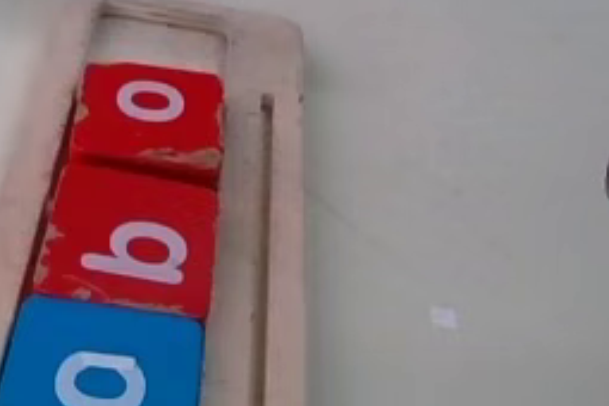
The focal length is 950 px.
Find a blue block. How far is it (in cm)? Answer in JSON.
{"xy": [96, 397], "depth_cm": 15.5}
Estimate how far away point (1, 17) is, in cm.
23.1
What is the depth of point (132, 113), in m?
0.20
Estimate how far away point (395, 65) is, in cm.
24.8
